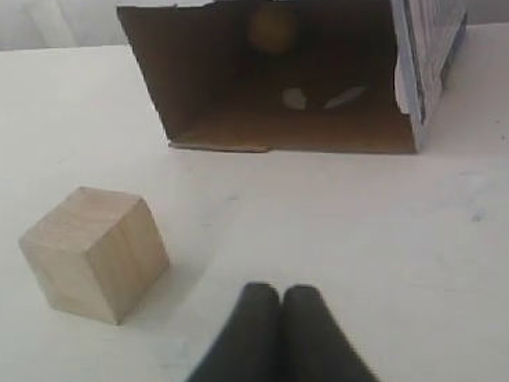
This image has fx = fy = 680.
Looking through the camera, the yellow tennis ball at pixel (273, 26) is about 73 cm away.
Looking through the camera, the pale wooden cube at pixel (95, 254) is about 43 cm away.
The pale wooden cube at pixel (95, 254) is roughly 9 cm across.
